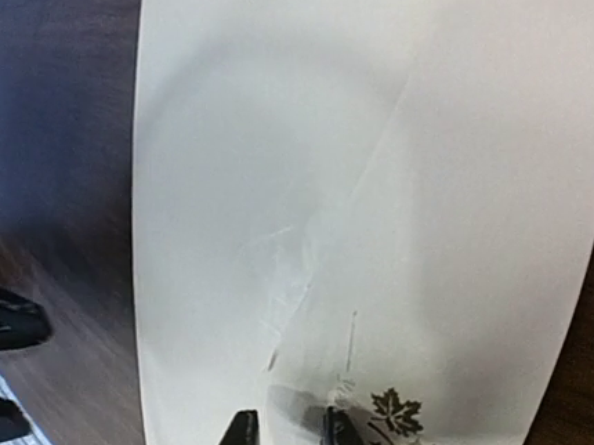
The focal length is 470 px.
Prompt: Which is further off, the surface at (x=294, y=173) or the surface at (x=80, y=61)? Tell me briefly.
Response: The surface at (x=80, y=61) is deeper.

Prompt: What's the 3D distance the surface at (x=565, y=431) to the surface at (x=553, y=209)? [m] Tell me briefly.
Response: Roughly 0.042 meters.

Prompt: Camera-to-surface at (x=348, y=245) range? [m] Tell me briefly.
Response: Approximately 0.088 meters.

